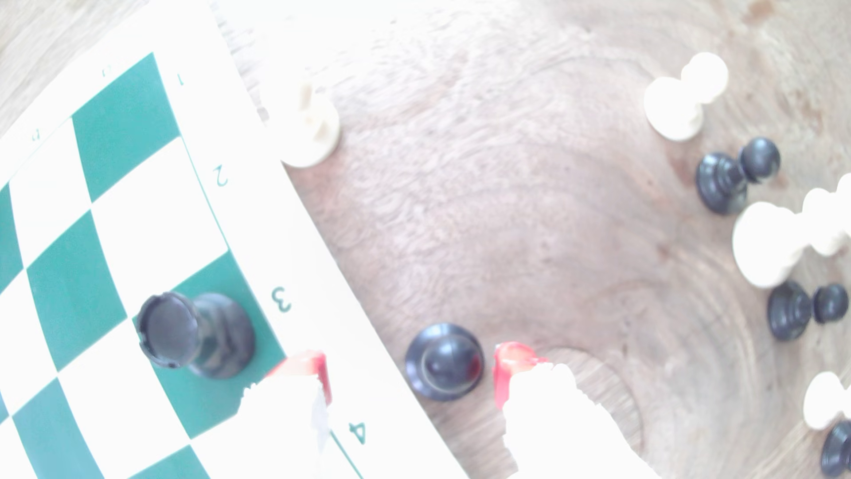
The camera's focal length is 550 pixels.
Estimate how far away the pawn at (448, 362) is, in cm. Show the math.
Real size ≈ 1.6 cm
Edges: (405, 362), (483, 362)
Size in the image = 483 - 405 = 78 px
Depth = focal length · real size / size in the image = 550 · 1.6 / 78 = 11.3 cm
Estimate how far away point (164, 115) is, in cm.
13.8
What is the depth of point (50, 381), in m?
0.12
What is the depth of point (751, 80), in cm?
15.7
